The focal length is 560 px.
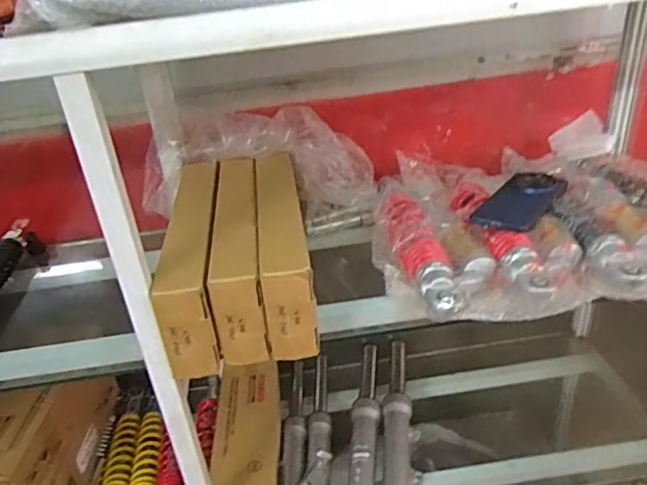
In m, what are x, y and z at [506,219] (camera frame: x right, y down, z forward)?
(0.236, -0.027, 0.729)

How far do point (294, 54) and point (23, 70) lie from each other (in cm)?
50.6

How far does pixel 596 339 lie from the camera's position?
1.12 meters

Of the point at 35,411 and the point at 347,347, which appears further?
the point at 347,347

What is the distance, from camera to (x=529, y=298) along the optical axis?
0.65 meters

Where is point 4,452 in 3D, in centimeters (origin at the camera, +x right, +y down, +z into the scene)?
(-42.2, 27.9, 71.2)

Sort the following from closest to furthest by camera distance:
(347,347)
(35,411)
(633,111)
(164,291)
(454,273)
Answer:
(164,291) < (454,273) < (35,411) < (633,111) < (347,347)

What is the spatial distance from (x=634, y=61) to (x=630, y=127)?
0.373 feet

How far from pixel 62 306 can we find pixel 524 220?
76.5cm

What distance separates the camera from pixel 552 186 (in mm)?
799

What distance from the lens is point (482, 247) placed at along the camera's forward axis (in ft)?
2.38

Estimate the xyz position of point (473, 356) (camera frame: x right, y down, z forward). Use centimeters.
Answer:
(31.0, 23.6, 114.0)

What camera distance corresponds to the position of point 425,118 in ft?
4.10

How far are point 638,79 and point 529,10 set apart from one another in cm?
54.4

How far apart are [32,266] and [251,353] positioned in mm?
469

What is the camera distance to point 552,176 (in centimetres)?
82.0

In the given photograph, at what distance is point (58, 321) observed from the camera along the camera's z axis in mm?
977

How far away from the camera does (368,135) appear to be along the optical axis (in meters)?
1.14

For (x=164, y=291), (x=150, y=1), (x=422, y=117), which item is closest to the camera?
(x=150, y=1)

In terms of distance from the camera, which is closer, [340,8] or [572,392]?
[340,8]

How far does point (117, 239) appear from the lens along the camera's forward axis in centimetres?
52.7

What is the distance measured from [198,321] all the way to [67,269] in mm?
457
